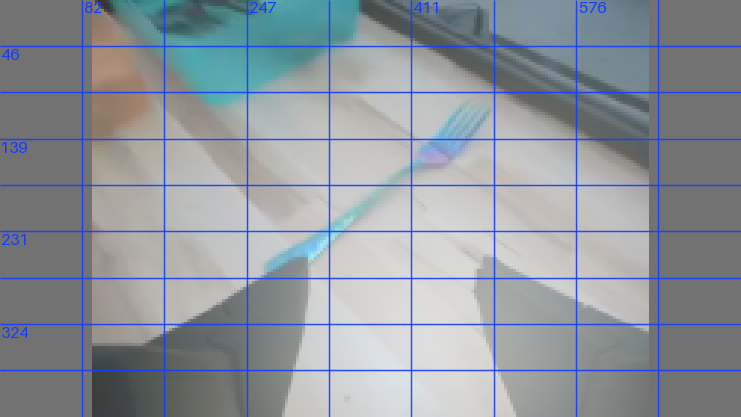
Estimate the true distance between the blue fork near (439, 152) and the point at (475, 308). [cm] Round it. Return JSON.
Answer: {"estimate_cm": 12}
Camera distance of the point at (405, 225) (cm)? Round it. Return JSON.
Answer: {"estimate_cm": 25}
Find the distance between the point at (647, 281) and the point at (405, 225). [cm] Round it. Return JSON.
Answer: {"estimate_cm": 15}
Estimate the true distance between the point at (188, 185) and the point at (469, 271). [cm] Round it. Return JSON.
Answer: {"estimate_cm": 21}
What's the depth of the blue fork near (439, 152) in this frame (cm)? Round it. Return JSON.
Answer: {"estimate_cm": 29}
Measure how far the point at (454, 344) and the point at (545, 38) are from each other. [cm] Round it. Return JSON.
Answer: {"estimate_cm": 205}
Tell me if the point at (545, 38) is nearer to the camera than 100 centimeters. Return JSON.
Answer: {"estimate": false}
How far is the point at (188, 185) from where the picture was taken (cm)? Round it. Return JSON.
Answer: {"estimate_cm": 28}
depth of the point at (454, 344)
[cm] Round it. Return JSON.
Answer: {"estimate_cm": 21}
